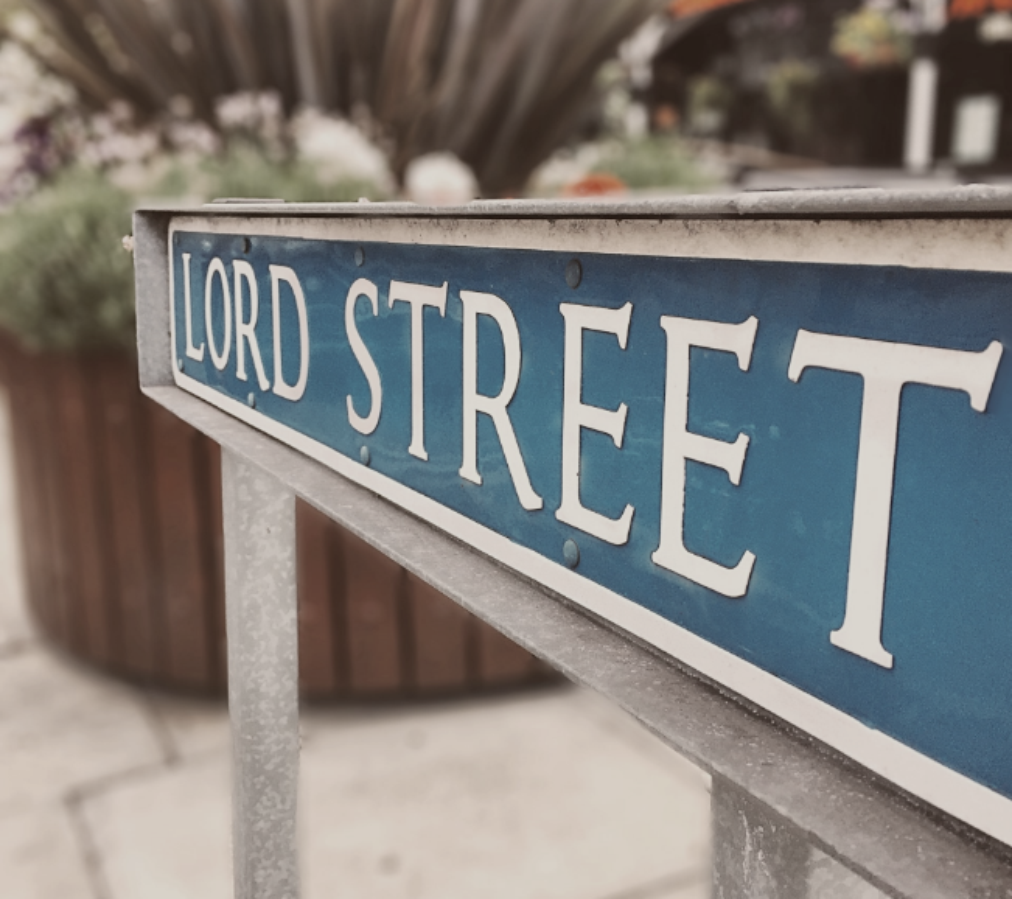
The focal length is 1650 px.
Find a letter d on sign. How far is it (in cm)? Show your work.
Pixel: (277, 333)
Opposite edges: (285, 266), (294, 402)
Apparent span = sqrt((294 - 285)^2 + (402 - 266)^2) = 136 px
Actual span: about 9.5 cm
Depth = focal length * actual span / apparent span = 1650 * 9.5 / 136 = 115.3 cm
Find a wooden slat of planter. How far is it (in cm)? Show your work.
Pixel: (128, 518)
Opposite edges: (115, 356), (143, 677)
Apparent span = sqrt((143 - 115)^2 + (677 - 356)^2) = 322 px
Actual span: about 47.5 cm
Depth = focal length * actual span / apparent span = 1650 * 47.5 / 322 = 243.4 cm
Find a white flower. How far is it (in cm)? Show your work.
Pixel: (339, 150)
Opposite edges: (293, 122), (392, 182)
Apparent span = sqrt((392 - 293)^2 + (182 - 122)^2) = 116 px
Actual span: about 17.8 cm
Depth = focal length * actual span / apparent span = 1650 * 17.8 / 116 = 253.2 cm
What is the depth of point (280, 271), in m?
1.151
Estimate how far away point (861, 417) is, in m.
0.872
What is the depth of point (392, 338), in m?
1.064
